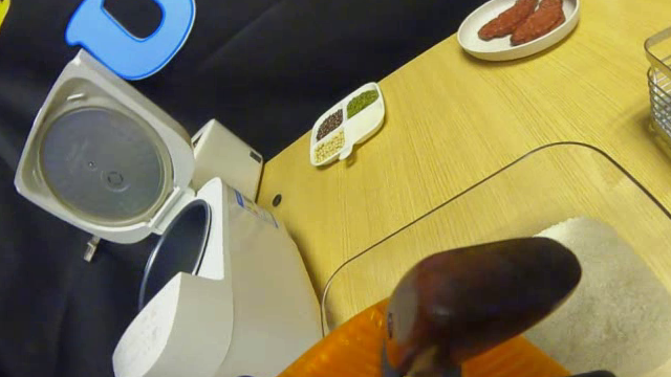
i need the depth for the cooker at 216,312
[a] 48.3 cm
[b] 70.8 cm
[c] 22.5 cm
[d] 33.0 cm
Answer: c
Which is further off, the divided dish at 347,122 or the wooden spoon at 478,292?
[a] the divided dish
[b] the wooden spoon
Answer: a
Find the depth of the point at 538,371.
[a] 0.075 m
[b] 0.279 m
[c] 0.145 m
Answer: a
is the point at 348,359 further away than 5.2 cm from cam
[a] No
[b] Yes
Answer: b
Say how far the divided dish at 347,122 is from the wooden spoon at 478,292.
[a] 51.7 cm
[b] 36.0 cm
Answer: a
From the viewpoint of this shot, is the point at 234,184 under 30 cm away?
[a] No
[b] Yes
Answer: a
